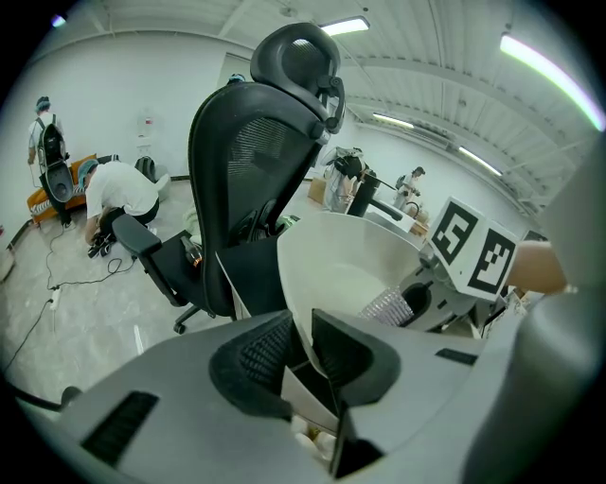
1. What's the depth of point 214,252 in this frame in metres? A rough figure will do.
roughly 0.25 metres
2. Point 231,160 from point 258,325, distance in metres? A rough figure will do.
roughly 0.18 metres
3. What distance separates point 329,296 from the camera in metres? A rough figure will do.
roughly 0.22 metres
